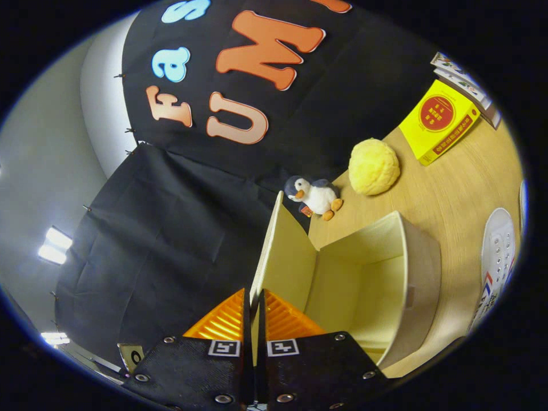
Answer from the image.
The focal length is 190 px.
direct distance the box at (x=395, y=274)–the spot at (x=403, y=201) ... 8.3 inches.
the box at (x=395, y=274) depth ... 11.4 inches.
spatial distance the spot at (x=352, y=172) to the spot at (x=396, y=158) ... 5.5 inches.
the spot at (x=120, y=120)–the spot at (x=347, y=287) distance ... 68.4 inches.
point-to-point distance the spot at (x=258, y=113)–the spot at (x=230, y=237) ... 28.5 inches.
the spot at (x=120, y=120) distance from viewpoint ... 36.6 inches.
